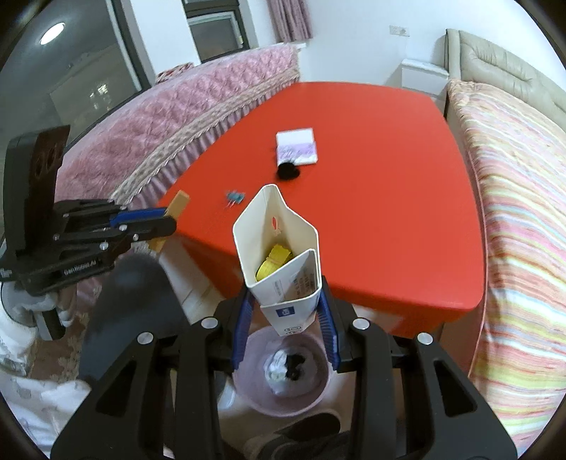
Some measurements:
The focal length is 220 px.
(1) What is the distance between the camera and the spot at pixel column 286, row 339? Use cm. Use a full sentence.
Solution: The spot at pixel column 286, row 339 is at a depth of 52.3 centimetres.
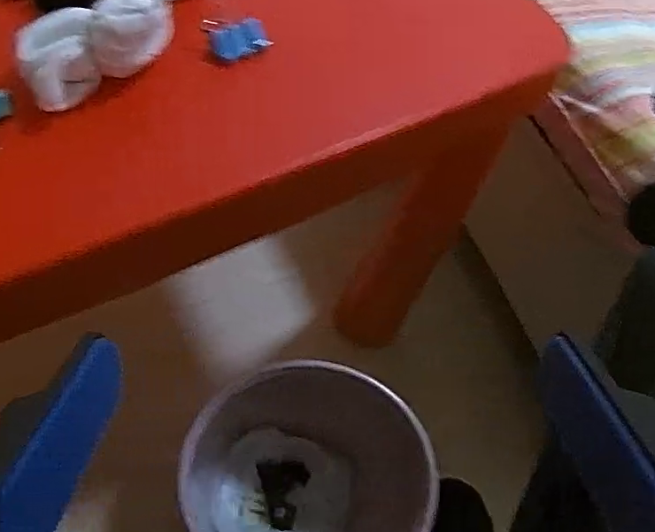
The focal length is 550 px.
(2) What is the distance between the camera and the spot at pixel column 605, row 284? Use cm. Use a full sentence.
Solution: The spot at pixel column 605, row 284 is at a depth of 51.0 centimetres.
